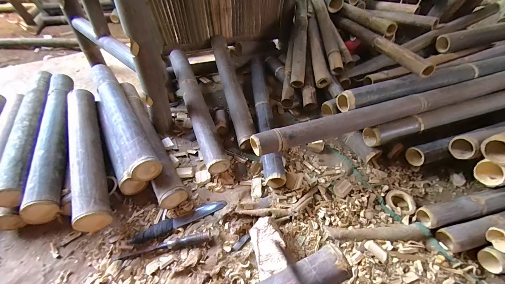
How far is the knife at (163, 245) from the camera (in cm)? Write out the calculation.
Edges: (116, 258), (210, 236)
Actual size across the line of sight ≈ 25.3 cm
Apparent size = √((210 - 116)² + (258 - 236)²) = 97 px
Focal length ≈ 230 px
Depth = focal length × actual size / apparent size = 230 × 25.3 / 97 = 60.0 cm
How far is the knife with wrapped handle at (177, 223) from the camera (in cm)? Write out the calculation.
Edges: (129, 243), (223, 200)
Actual size across the line of sight ≈ 28.7 cm
Apparent size = √((223 - 129)² + (243 - 200)²) = 103 px
Depth = focal length × actual size / apparent size = 230 × 28.7 / 103 = 64.1 cm
